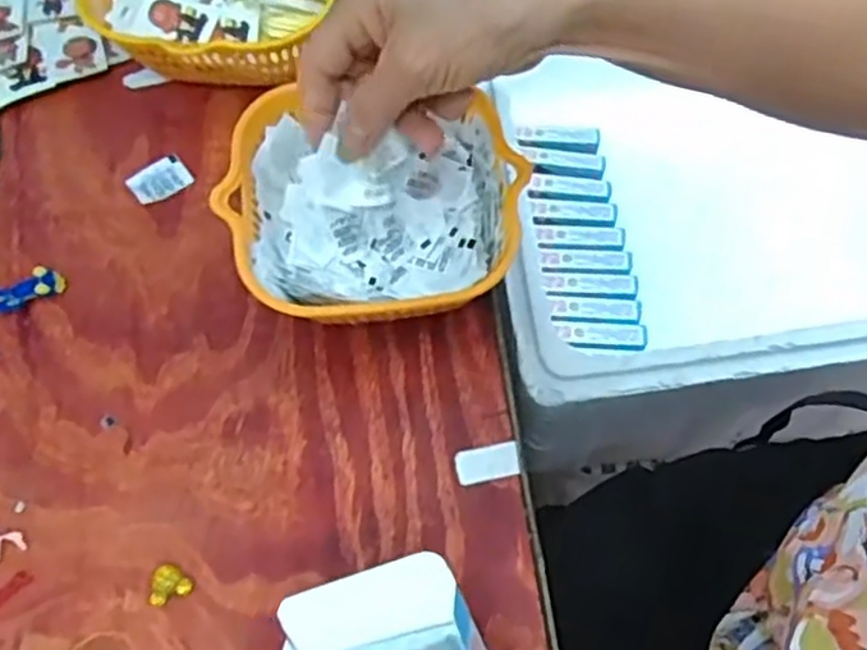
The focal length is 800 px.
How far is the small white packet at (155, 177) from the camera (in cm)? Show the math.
Edges: (134, 197), (186, 166)
True size ≈ 3.5 cm
Size in pixels = √((186 − 134)² + (197 − 166)²) = 61 px
Distance from the camera = focal length × true size / size in pixels = 800 × 3.5 / 61 = 45.9 cm
